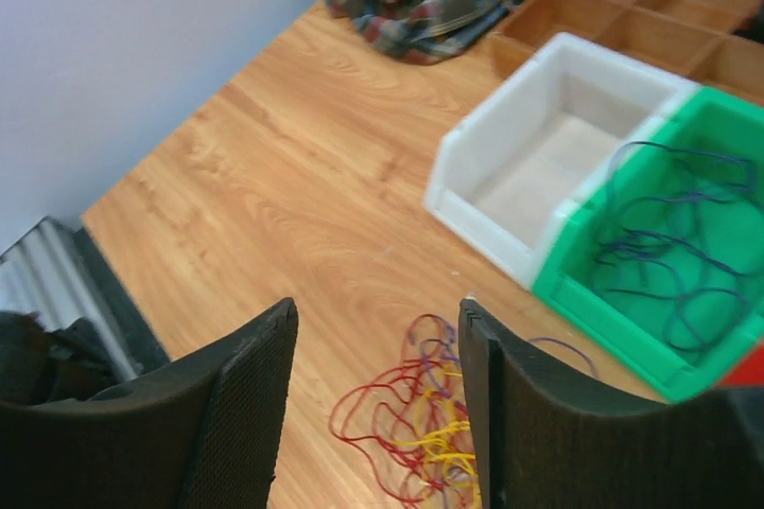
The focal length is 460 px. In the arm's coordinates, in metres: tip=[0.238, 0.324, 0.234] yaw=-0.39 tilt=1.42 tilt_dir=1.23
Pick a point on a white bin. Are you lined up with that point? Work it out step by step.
White bin: pixel (587, 100)
Where the gripper would land if lowered vertically: (475, 429)
Offset right in the picture ≈ 0.126 m
Offset up in the picture ≈ 0.262 m
Picture right, in the arm's axes = (cos(yaw), sin(yaw)) = (cos(-0.39), sin(-0.39)) = (0.925, -0.380)
Picture up, in the arm's axes = (-sin(yaw), cos(yaw)) = (0.380, 0.925)
Move = offset right × picture right + offset up × picture up = 0.126 × (0.925, -0.380) + 0.262 × (0.380, 0.925) = (0.216, 0.194) m
New position = tip + move = (0.238, 0.324) + (0.216, 0.194) = (0.454, 0.518) m
Length of the move = √(0.216² + 0.194²) = 0.290 m
Lined up (within 0.02 m)? 0.290 ≥ 0.02, so no
